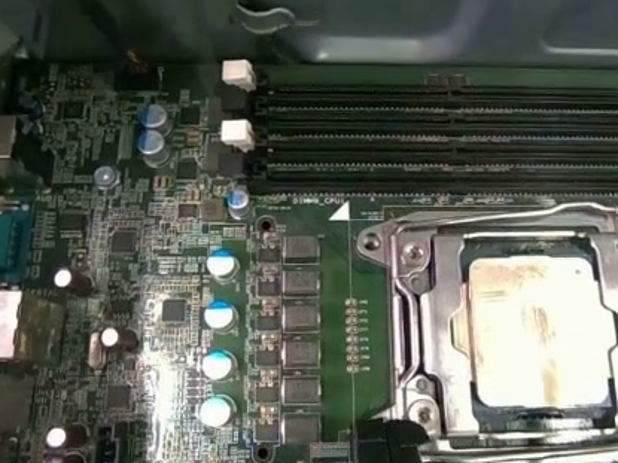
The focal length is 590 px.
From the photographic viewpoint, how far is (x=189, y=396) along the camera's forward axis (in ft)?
0.560

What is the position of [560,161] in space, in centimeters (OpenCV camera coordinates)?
(8.2, -2.3, 18.7)

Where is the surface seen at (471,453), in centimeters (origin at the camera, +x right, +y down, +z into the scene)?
(4.6, 6.3, 16.5)

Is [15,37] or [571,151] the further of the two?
[571,151]

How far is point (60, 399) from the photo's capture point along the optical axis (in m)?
0.170

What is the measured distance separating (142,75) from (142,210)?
47mm

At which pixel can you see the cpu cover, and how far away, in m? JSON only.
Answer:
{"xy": [420, 305], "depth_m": 0.172}

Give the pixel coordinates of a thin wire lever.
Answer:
(517, 216)

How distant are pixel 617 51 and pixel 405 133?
79 millimetres

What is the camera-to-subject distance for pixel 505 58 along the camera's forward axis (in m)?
0.197

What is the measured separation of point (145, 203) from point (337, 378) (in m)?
0.079

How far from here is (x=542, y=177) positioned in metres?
0.186

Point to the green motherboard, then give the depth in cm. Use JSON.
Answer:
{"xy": [146, 350], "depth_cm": 17.4}

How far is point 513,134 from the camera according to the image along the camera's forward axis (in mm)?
190

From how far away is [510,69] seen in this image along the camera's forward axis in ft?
0.646

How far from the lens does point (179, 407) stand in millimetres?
170

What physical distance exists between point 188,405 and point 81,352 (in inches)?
1.37

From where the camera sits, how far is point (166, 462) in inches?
6.54

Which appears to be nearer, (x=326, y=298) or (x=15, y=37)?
(x=15, y=37)
